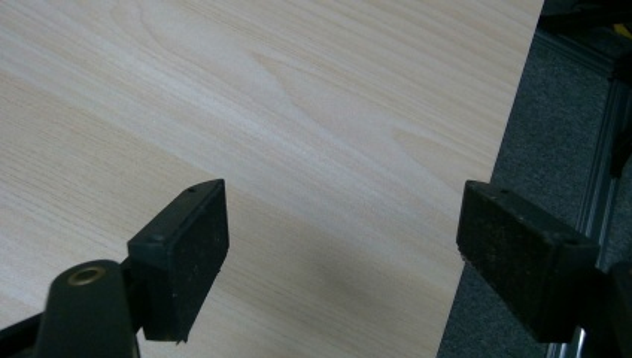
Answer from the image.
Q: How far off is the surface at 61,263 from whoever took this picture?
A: 5.4 in
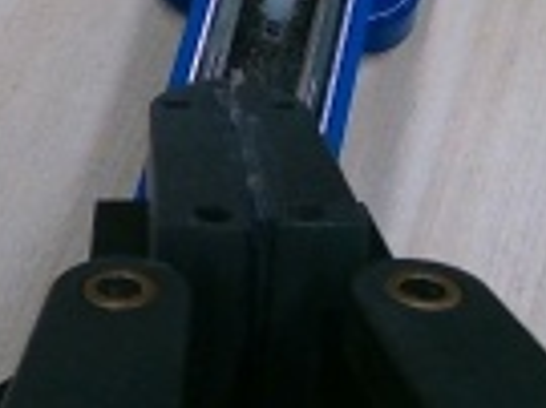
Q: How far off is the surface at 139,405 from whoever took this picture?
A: 2.4 in
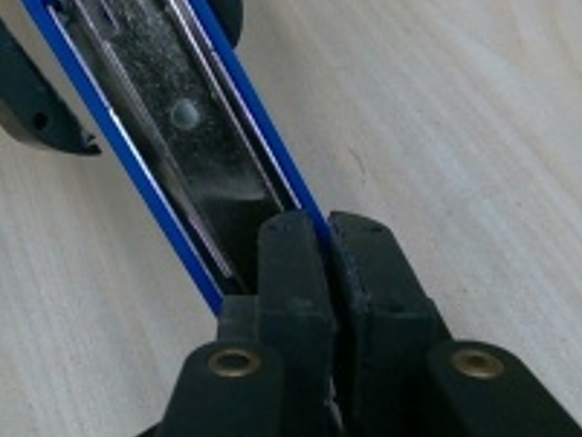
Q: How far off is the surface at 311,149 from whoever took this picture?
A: 7.2 in
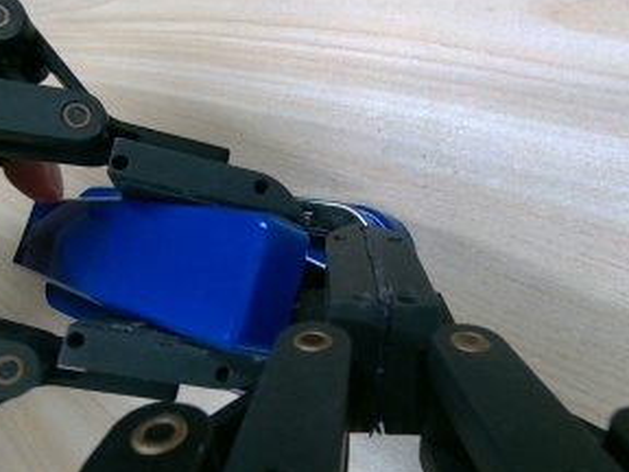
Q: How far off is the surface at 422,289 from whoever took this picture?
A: 2.9 in
